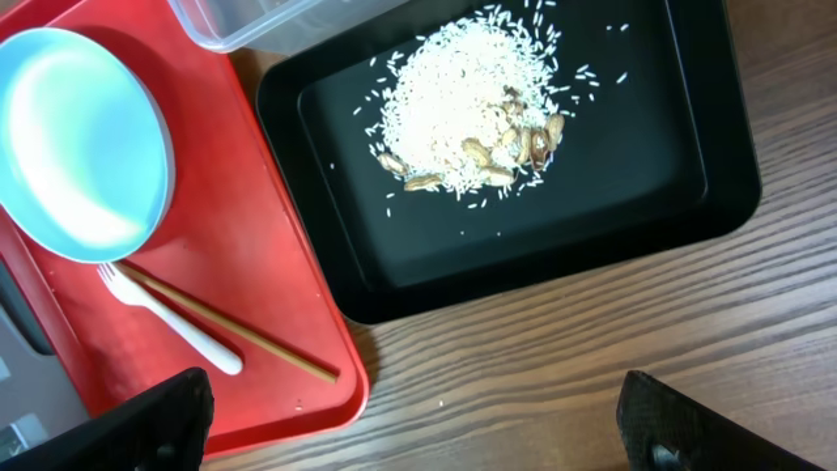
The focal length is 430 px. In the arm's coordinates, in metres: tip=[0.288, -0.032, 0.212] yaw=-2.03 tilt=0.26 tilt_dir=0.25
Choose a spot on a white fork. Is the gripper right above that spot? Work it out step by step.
White fork: at (123, 287)
Where the gripper would land: (468, 214)
Offset right in the image ≈ -0.304 m
Offset up in the image ≈ -0.079 m
Image right, in the arm's axes = (cos(yaw), sin(yaw)) = (cos(-2.03), sin(-2.03)) = (-0.443, -0.896)
Image up, in the arm's axes = (-sin(yaw), cos(yaw)) = (0.896, -0.443)
Move = offset right × image right + offset up × image up = -0.304 × (-0.443, -0.896) + (-0.079) × (0.896, -0.443) = (0.064, 0.307) m
Target = tip + move = (0.288, -0.032) + (0.064, 0.307) = (0.352, 0.275) m
Length of the move = √(0.064² + 0.307²) = 0.314 m
Lined up (within 0.02 m)? 0.314 ≥ 0.02, so no
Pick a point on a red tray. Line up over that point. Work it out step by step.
Red tray: at (228, 250)
Where the gripper would land: (468, 214)
Offset right in the image ≈ -0.198 m
Offset up in the image ≈ -0.040 m
Image right, in the arm's axes = (cos(yaw), sin(yaw)) = (cos(-2.03), sin(-2.03)) = (-0.443, -0.896)
Image up, in the arm's axes = (-sin(yaw), cos(yaw)) = (0.896, -0.443)
Move = offset right × image right + offset up × image up = -0.198 × (-0.443, -0.896) + (-0.040) × (0.896, -0.443) = (0.052, 0.195) m
Target = tip + move = (0.288, -0.032) + (0.052, 0.195) = (0.340, 0.163) m
Length of the move = √(0.052² + 0.195²) = 0.202 m
Lined up before the move (within 0.02 m)? 0.202 ≥ 0.02, so no
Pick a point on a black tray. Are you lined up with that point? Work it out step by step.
Black tray: at (649, 190)
Where the gripper would land: (468, 214)
Offset right in the image ≈ 0.118 m
Offset up in the image ≈ 0.021 m
Image right, in the arm's axes = (cos(yaw), sin(yaw)) = (cos(-2.03), sin(-2.03)) = (-0.443, -0.896)
Image up, in the arm's axes = (-sin(yaw), cos(yaw)) = (0.896, -0.443)
Move = offset right × image right + offset up × image up = 0.118 × (-0.443, -0.896) + 0.021 × (0.896, -0.443) = (-0.033, -0.115) m
Target = tip + move = (0.288, -0.032) + (-0.033, -0.115) = (0.255, -0.147) m
Length of the move = √((-0.033)² + (-0.115)²) = 0.120 m
Lined up (within 0.02 m)? 0.120 ≥ 0.02, so no
